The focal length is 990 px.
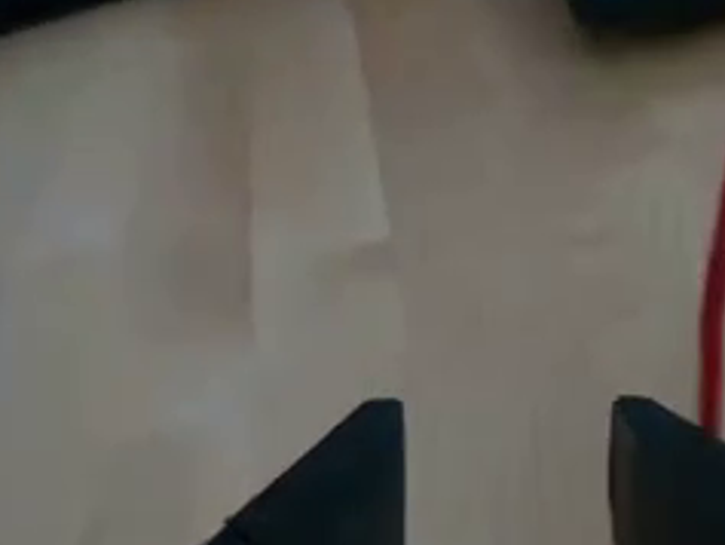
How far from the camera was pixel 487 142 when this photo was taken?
1.027ft

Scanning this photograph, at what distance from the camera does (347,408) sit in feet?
0.810

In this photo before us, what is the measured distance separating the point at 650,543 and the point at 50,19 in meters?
0.448

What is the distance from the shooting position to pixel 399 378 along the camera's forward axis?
25.0 cm

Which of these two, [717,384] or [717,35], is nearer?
[717,384]

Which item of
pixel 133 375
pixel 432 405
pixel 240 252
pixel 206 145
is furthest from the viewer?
pixel 206 145

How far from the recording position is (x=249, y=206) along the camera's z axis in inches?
12.64

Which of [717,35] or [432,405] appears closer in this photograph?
[432,405]

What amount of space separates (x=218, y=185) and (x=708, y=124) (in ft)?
0.517

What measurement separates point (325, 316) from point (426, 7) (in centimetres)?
16.9

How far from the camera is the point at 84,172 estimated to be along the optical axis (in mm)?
364

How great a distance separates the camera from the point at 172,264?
1.016ft

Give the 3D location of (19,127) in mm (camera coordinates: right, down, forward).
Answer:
(-137, -58, 404)

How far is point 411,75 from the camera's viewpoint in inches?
14.03

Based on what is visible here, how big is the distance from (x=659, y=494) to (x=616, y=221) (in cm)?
19.4

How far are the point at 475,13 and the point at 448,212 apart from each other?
118 mm

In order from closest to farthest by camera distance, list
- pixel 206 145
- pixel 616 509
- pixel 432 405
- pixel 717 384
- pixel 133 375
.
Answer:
pixel 616 509 < pixel 717 384 < pixel 432 405 < pixel 133 375 < pixel 206 145

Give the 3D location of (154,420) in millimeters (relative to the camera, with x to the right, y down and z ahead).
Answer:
(-54, 39, 262)

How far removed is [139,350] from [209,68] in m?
0.154

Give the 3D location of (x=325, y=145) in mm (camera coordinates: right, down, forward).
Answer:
(-12, -43, 337)

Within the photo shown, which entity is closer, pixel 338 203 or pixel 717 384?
pixel 717 384

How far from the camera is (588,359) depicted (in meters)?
0.237

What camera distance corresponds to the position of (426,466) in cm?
22.7
